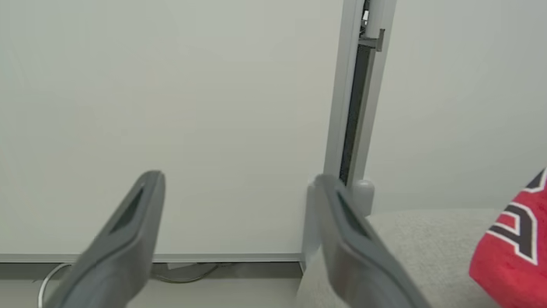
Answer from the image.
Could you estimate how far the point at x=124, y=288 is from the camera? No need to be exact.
0.08 metres
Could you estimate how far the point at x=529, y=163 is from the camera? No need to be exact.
0.71 metres
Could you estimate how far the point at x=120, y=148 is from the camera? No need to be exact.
0.62 metres
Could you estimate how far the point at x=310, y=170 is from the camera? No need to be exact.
0.68 metres
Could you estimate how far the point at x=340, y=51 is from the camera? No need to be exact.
0.60 metres
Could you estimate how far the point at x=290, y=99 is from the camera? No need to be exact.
0.62 metres
